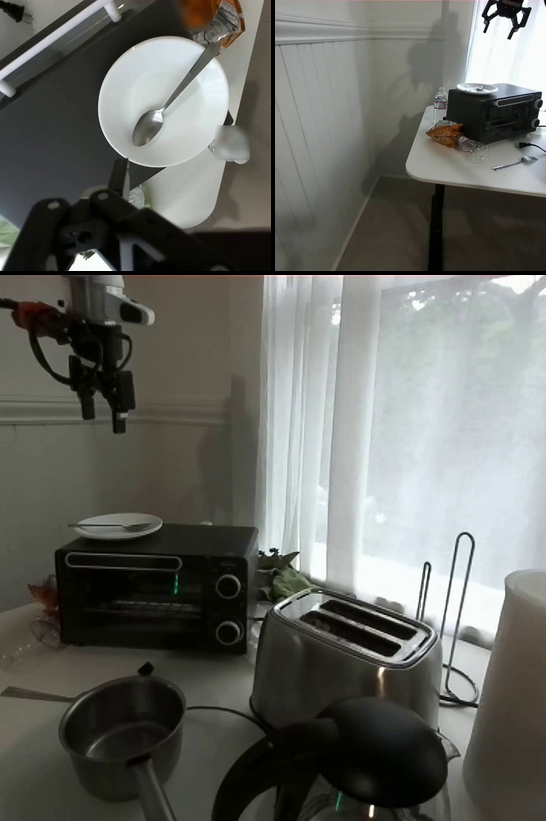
the microwave at (42, 150) vs point (245, 184) farther = Point (245, 184)
point (240, 34) vs the silver spoon at (147, 128) farther = Point (240, 34)
point (263, 82) vs the white plate at (193, 128) farther = Point (263, 82)
point (63, 101) vs point (174, 188) farther = Point (174, 188)
